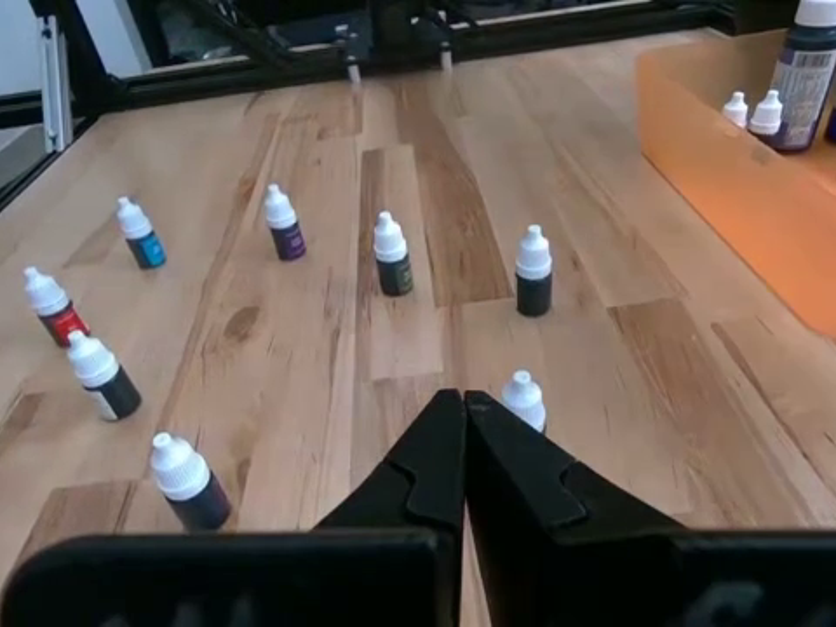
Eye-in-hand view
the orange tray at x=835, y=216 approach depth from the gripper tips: 14.0 cm
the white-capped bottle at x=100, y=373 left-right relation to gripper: Left
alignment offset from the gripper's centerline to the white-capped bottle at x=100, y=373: Left: 15.1 cm, down: 6.0 cm
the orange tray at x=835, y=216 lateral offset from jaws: Right: 16.9 cm
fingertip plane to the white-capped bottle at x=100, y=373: 13.7 cm
